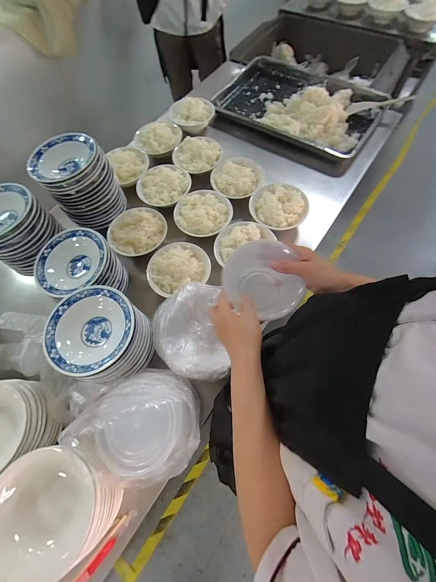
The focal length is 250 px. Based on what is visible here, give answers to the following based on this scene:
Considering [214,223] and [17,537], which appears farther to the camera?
[214,223]

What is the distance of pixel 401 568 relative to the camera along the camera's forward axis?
14.2 centimetres

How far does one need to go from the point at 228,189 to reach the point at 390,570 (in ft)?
2.615

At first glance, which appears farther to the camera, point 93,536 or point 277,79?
point 277,79

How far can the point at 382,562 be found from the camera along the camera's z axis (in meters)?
0.150

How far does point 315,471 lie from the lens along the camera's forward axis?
0.698ft

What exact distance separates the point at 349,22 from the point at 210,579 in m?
2.806

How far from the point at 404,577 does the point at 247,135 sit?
3.679 feet

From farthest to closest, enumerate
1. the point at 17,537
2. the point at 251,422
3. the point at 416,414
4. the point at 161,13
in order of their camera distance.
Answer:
the point at 161,13 → the point at 17,537 → the point at 251,422 → the point at 416,414

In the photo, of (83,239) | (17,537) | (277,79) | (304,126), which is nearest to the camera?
(17,537)

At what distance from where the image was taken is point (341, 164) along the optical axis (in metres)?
0.854

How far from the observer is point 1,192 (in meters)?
0.599

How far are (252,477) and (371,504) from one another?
0.141 m

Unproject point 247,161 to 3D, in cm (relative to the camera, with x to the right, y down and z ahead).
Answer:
(9.6, -42.5, 81.9)

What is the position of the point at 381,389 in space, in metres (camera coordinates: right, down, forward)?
(0.129, 0.077, 0.197)

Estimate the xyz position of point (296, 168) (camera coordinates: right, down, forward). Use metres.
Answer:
(0.279, -0.435, 0.887)

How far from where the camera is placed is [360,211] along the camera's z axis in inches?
72.05

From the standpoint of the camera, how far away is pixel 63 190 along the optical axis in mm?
649

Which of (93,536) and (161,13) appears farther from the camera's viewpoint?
(161,13)

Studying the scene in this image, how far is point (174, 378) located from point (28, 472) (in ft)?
0.879

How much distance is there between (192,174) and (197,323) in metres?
0.532

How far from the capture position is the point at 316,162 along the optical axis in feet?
2.875

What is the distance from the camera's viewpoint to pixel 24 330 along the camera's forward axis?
683 mm
